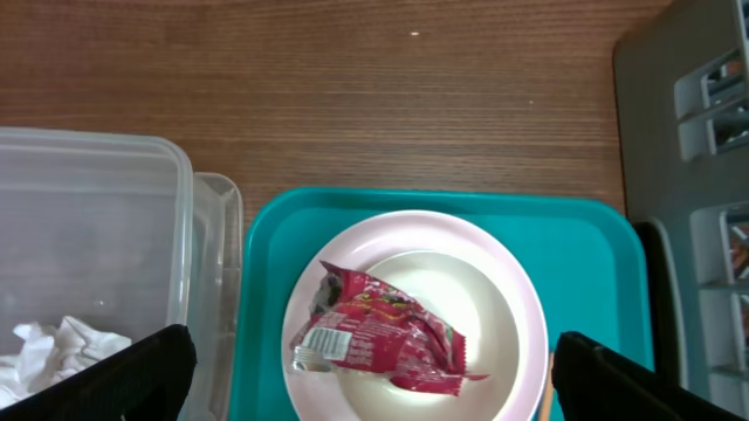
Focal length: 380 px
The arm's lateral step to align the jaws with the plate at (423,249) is 3.4 cm right.
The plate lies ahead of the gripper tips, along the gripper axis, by 15.9 cm.
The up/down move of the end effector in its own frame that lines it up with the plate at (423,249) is 7.0 cm down.
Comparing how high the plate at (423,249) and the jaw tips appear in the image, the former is higher.
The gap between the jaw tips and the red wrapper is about 13.4 cm.
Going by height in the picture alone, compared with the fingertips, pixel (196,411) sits lower.
